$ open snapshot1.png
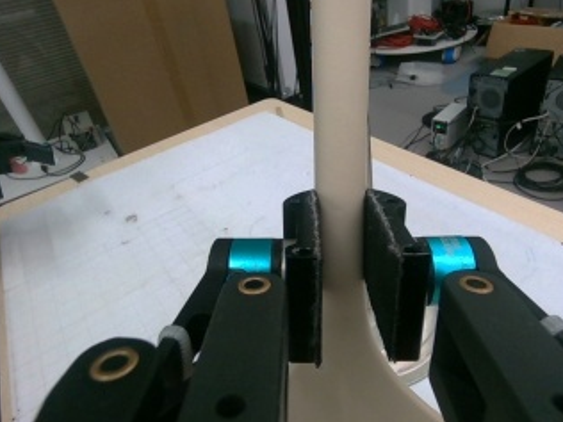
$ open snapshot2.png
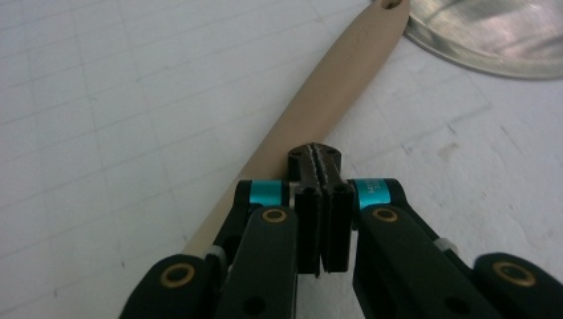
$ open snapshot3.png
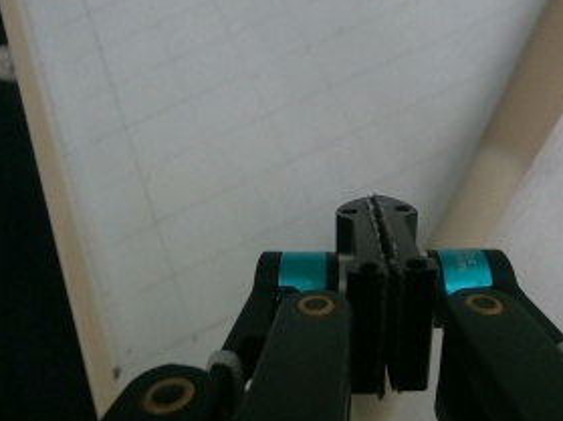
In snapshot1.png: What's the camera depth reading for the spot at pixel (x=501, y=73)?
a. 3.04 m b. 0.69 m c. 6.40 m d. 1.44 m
d

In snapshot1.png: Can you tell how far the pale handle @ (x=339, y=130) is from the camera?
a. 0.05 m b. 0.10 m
b

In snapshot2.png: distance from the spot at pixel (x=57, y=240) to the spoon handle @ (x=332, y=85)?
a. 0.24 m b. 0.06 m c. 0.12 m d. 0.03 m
c

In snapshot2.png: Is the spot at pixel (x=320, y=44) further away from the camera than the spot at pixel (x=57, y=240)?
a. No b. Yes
b

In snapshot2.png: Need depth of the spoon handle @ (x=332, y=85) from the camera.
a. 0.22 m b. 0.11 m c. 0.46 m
b

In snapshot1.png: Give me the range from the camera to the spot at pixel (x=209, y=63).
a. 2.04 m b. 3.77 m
a

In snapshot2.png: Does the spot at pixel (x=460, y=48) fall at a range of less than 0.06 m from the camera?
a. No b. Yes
a

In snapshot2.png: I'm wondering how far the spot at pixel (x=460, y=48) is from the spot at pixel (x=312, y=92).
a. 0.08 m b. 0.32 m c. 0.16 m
a

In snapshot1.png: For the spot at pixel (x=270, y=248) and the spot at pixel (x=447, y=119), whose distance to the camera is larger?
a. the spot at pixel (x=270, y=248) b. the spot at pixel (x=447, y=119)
b

